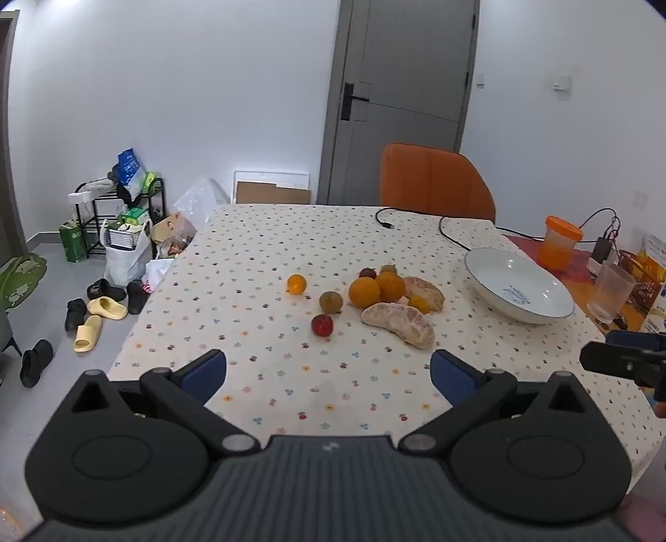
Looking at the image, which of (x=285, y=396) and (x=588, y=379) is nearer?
(x=285, y=396)

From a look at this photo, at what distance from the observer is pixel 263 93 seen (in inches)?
60.82

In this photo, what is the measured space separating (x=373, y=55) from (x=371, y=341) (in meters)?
1.794

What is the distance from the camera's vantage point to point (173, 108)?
4.927 feet

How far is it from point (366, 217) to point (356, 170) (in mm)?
1283

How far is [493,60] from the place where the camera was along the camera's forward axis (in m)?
1.297

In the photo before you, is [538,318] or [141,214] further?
[141,214]

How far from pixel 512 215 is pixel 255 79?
1.588 m

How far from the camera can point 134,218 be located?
146.7 centimetres

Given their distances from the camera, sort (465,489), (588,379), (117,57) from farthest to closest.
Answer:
(117,57) > (588,379) > (465,489)

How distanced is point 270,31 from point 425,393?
1.913 m

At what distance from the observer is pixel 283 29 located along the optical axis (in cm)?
134.4

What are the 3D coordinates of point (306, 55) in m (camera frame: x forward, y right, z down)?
(1.447, -0.138, -1.283)

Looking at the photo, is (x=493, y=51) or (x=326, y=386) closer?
(x=326, y=386)

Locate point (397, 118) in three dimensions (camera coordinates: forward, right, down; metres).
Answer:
(1.687, 0.407, -0.974)

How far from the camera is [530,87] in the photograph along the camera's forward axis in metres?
1.054

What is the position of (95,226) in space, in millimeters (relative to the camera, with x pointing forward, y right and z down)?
(1723, -1675, -370)

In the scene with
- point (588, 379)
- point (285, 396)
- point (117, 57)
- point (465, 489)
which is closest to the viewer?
point (465, 489)

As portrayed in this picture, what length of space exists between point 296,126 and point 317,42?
54.5 cm

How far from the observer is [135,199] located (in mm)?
1565

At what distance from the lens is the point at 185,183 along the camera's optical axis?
1755 mm

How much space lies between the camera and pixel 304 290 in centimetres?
40.7

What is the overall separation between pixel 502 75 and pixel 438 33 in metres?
0.504
